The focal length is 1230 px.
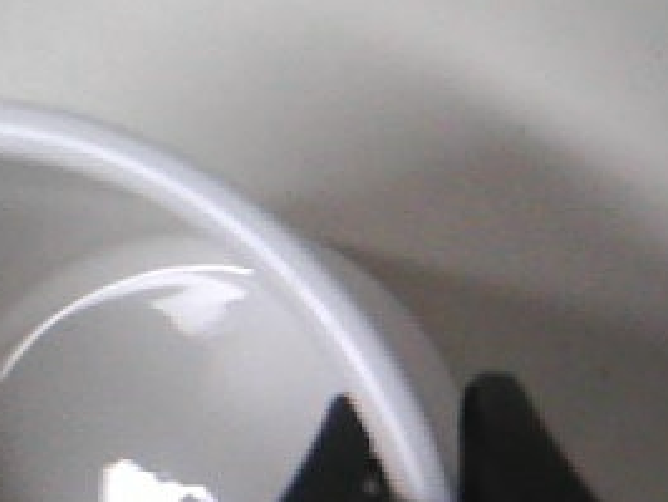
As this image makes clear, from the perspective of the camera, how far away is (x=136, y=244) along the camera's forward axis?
0.554ft

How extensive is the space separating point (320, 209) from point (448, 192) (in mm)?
20

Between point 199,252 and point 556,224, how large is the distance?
2.04 inches

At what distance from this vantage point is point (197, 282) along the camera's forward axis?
0.179 metres

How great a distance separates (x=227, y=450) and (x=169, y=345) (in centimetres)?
1.7

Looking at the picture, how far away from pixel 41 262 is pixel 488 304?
2.49 inches

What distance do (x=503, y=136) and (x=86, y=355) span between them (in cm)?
6.8

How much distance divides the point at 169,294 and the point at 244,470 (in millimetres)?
27

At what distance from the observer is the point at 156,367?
0.596 feet

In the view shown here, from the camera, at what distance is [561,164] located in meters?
0.181

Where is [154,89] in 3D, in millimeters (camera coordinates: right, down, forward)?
(-28, -25, 194)

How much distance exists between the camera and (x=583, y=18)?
182 mm

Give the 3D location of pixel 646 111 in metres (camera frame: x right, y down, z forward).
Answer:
(0.046, -0.020, 0.179)

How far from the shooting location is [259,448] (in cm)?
18.1

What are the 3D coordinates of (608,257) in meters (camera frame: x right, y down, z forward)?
(0.040, 0.001, 0.179)

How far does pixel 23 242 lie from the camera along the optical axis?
0.157 metres

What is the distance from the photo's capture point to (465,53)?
0.185m

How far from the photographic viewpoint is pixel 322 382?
0.581 ft
